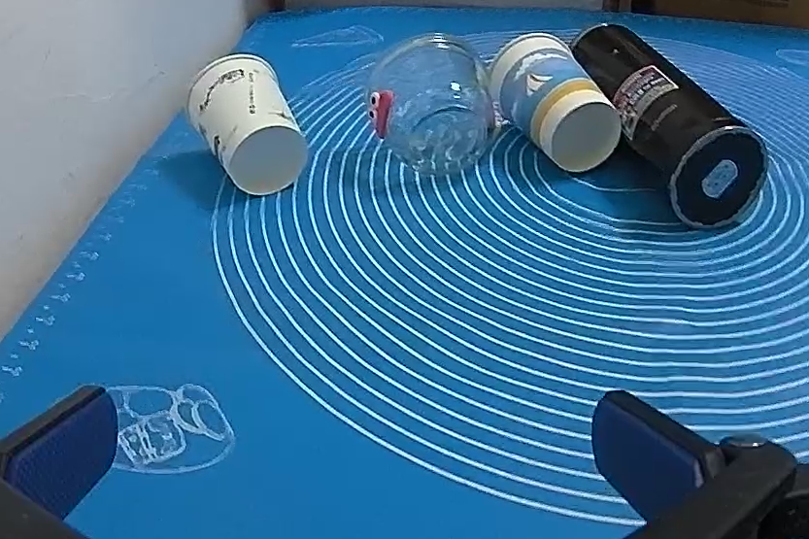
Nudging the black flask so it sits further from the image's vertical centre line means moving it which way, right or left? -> Right.
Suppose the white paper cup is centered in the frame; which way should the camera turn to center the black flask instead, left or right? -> Right.
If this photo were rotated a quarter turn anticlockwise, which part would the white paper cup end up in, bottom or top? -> Bottom.
